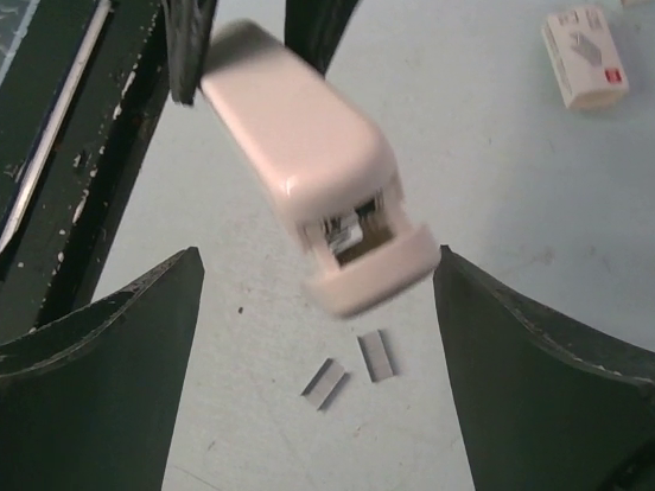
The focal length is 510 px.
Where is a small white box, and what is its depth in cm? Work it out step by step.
Location: (591, 75)
Edge pixels: (569, 7), (601, 107)
Size in the image = √((601 - 569)² + (107 - 7)²) = 105 px
Real size ≈ 5.9 cm
Depth = focal length × real size / size in the image = 510 × 5.9 / 105 = 28.7 cm
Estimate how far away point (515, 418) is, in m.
0.089
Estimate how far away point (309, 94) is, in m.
0.122
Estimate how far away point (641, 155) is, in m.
0.275
